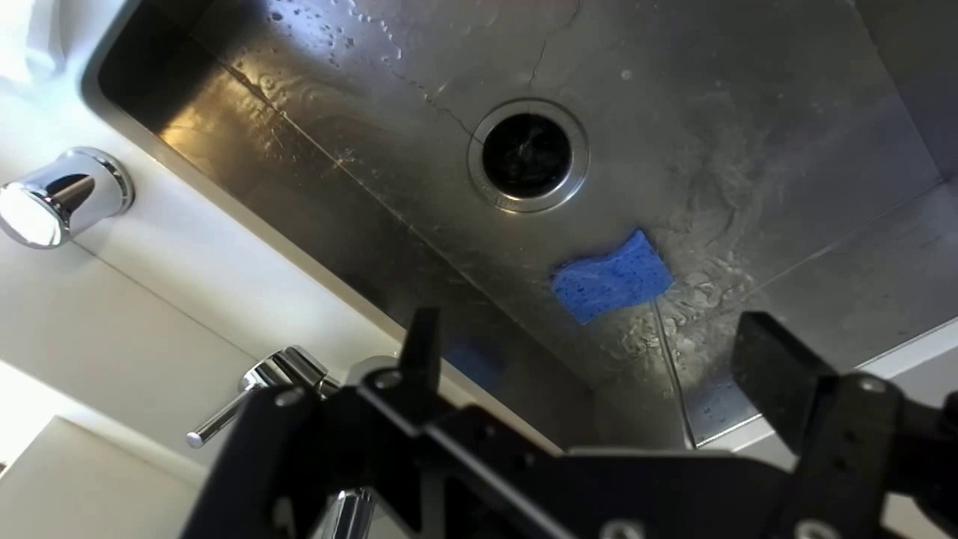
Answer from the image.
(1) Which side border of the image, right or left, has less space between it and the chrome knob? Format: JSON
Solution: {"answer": "left"}
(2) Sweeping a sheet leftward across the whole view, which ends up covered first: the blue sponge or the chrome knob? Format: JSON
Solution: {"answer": "the blue sponge"}
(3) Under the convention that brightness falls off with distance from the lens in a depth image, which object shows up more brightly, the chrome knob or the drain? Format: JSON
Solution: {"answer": "the chrome knob"}
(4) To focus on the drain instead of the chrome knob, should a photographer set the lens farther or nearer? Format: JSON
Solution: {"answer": "farther"}
